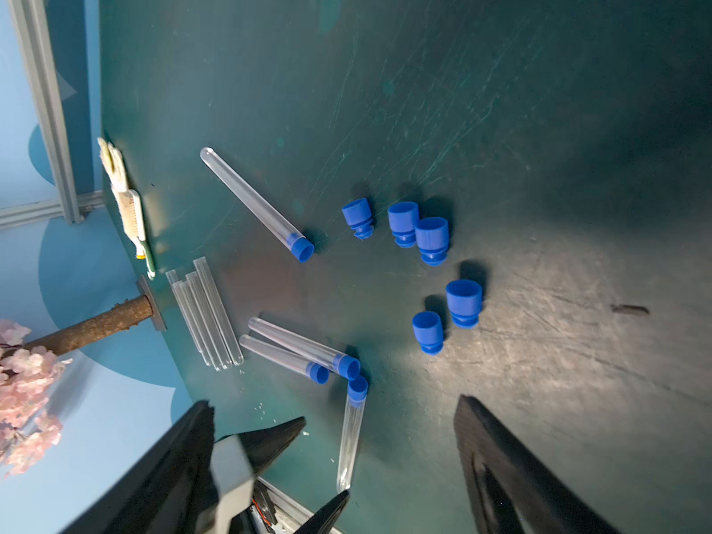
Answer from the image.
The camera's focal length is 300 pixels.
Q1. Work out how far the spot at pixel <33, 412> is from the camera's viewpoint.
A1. Roughly 59 cm

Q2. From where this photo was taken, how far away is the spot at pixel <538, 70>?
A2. Roughly 11 cm

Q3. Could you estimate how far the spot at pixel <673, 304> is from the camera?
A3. Roughly 11 cm

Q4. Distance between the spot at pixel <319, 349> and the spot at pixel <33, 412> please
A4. Roughly 76 cm

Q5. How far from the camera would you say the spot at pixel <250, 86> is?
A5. Roughly 21 cm

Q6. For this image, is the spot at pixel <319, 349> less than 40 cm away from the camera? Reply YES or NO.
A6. YES

